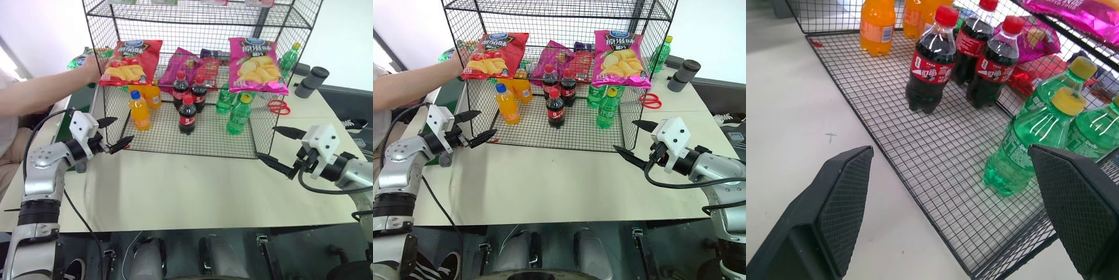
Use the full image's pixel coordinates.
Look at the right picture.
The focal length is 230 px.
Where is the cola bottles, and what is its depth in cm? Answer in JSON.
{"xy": [931, 60], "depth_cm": 31.2}
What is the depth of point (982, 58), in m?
0.366
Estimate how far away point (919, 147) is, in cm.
33.9
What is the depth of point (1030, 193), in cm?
34.0
